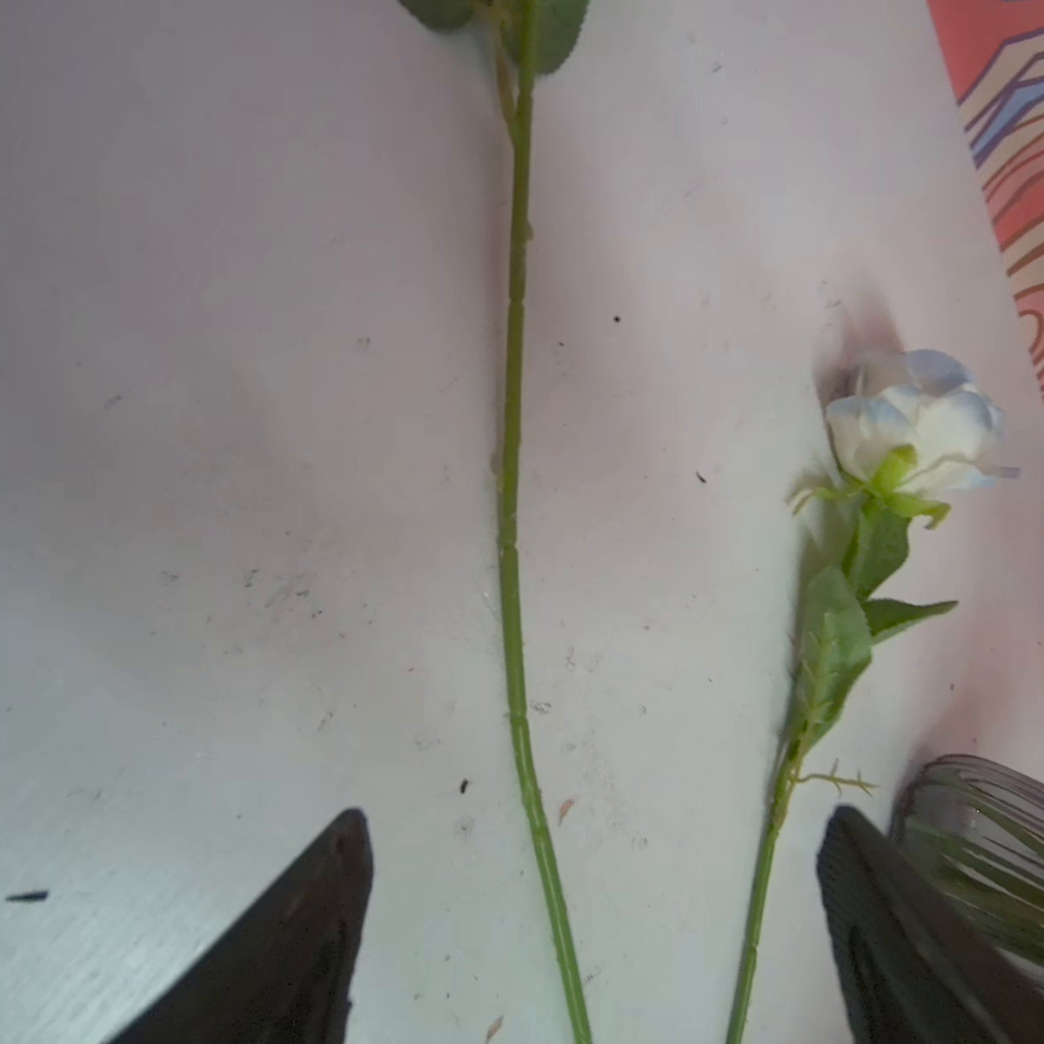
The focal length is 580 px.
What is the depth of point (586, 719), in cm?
19.7
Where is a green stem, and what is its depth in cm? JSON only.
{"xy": [507, 476], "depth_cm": 17.6}
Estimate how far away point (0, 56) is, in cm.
11.4
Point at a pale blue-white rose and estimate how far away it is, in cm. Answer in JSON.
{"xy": [913, 404], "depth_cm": 23.2}
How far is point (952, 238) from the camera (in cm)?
33.9
